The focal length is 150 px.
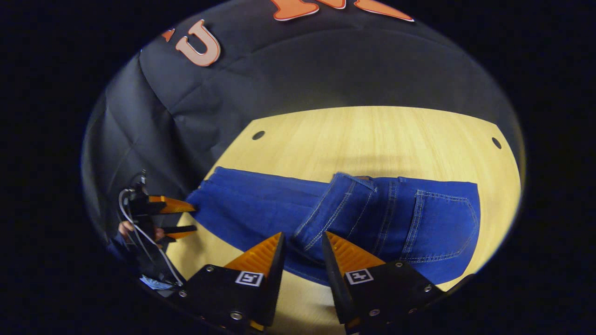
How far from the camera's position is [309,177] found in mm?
323

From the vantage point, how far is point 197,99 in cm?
57.8

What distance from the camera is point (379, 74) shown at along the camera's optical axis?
28.8 cm

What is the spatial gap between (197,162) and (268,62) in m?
0.868

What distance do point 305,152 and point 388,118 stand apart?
26.9 cm

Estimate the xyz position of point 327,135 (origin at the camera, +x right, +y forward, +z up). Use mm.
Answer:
(78, 396, 113)

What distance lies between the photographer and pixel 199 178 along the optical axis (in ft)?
3.046

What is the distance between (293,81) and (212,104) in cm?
47.8

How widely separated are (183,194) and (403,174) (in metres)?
1.214

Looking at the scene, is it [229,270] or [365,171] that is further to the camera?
[365,171]

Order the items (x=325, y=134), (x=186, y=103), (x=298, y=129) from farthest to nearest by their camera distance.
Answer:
1. (x=186, y=103)
2. (x=298, y=129)
3. (x=325, y=134)

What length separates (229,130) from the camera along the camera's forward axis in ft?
2.479

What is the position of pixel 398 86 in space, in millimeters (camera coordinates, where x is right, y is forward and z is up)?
(290, 295, 280)

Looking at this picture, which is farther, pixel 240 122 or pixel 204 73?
pixel 240 122

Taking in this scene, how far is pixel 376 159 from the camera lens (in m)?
0.285

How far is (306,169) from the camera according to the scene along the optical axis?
1.127 feet

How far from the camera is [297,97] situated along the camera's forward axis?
47.9 cm
